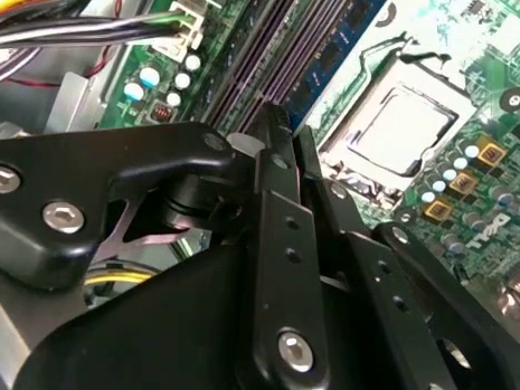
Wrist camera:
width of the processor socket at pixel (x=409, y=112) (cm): 5.5
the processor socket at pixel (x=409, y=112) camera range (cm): 19.1
